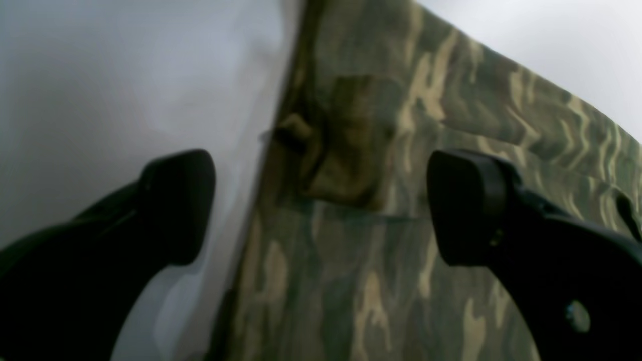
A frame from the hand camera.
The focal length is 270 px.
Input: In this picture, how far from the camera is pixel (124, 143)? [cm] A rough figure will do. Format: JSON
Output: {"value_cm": 11}
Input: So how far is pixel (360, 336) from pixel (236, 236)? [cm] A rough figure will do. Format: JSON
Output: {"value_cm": 7}
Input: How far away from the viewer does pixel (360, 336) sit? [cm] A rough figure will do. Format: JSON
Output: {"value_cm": 12}
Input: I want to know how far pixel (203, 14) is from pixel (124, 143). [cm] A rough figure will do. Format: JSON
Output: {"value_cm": 7}
